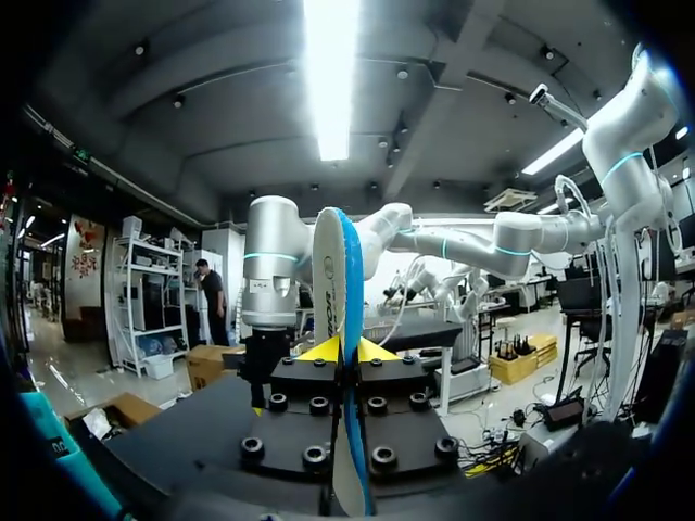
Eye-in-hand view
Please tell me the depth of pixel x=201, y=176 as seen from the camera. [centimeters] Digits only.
362.3
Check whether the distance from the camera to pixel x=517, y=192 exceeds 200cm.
Yes.
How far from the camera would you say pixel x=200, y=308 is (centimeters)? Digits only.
326.8
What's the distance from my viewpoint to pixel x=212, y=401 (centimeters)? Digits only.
49.0
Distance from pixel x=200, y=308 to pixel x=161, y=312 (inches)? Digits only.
34.7
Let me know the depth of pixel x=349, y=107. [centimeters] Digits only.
160.6
